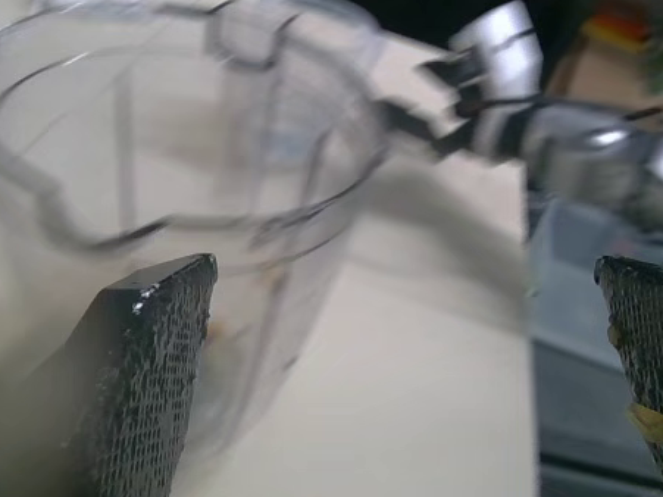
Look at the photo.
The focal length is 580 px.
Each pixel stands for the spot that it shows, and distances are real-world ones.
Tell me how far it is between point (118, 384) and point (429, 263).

367 mm

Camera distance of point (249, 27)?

233 mm

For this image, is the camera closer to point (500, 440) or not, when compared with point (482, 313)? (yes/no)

Yes

